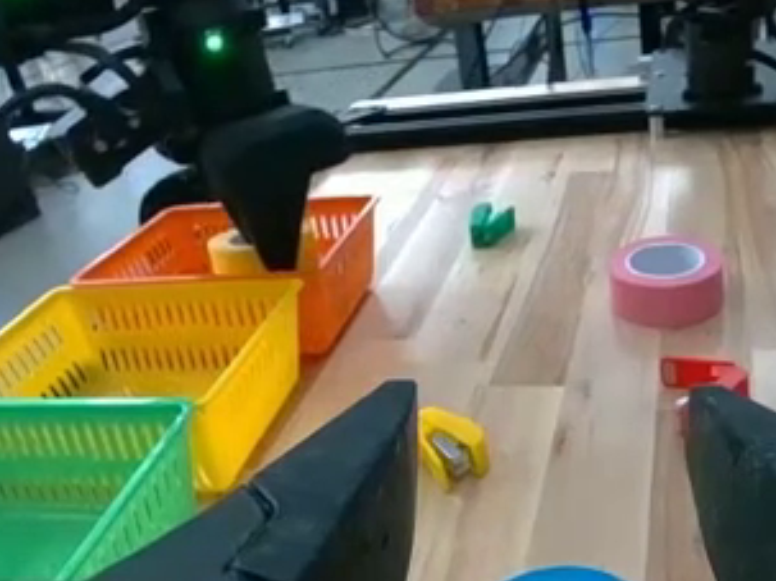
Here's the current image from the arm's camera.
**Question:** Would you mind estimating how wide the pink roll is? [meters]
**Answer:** 0.058

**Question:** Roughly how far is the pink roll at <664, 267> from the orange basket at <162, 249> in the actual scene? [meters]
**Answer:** 0.315

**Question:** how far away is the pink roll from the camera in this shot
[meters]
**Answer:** 0.463

